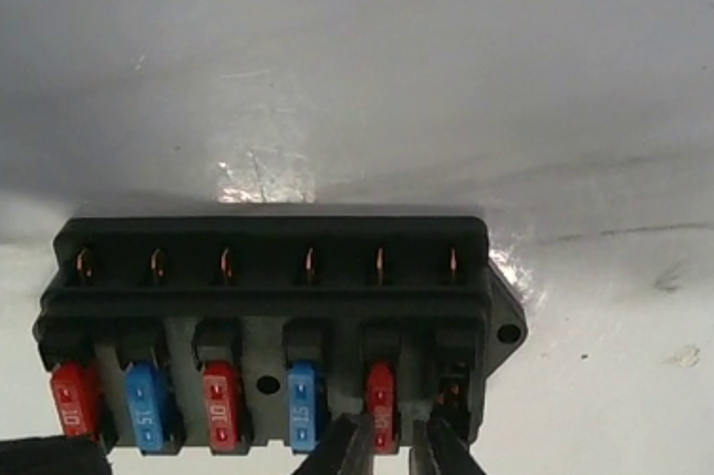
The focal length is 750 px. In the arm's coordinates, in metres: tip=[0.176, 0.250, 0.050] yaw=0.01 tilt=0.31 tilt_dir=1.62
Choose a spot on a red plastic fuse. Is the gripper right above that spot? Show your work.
Red plastic fuse: at (381, 383)
Going straight down, the gripper lands at: (377, 417)
Gap right in the picture ~ 0.001 m
Gap up in the picture ~ 0.008 m
Picture right, in the arm's axes = (cos(yaw), sin(yaw)) = (cos(0.01), sin(0.01)) = (1.000, 0.010)
Picture up, in the arm's axes = (-sin(yaw), cos(yaw)) = (-0.010, 1.000)
Move = gap right * picture right + gap up * picture up = 0.001 * (1.000, 0.010) + 0.008 * (-0.010, 1.000) = (0.001, 0.008) m
Goal = tip + move = (0.176, 0.250) + (0.001, 0.008) = (0.177, 0.258) m
Length of the move = sqrt(0.001**2 + 0.008**2) = 0.008 m
Lined up (within 0.02 m)? 0.008 < 0.02, so yes
